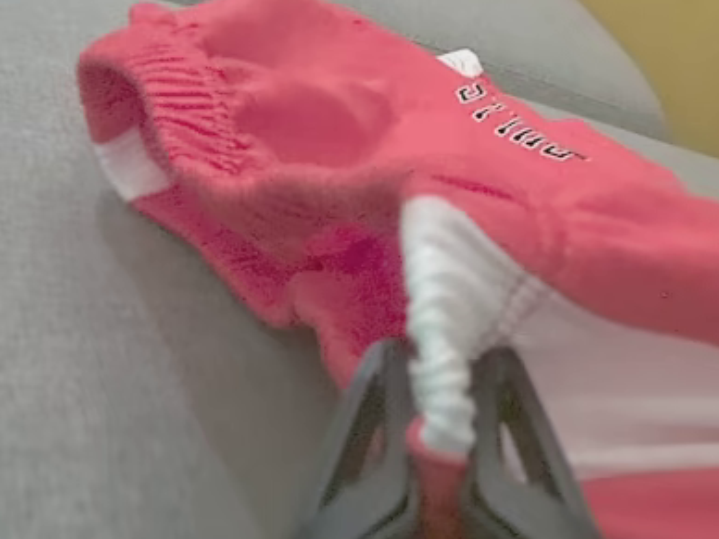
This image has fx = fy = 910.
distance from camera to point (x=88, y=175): 0.240 m.
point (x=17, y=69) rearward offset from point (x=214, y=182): 0.085 m.
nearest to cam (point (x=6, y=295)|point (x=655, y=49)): Point (x=6, y=295).
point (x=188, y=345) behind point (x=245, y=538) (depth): 0.033 m.
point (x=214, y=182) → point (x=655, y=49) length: 0.774 m.
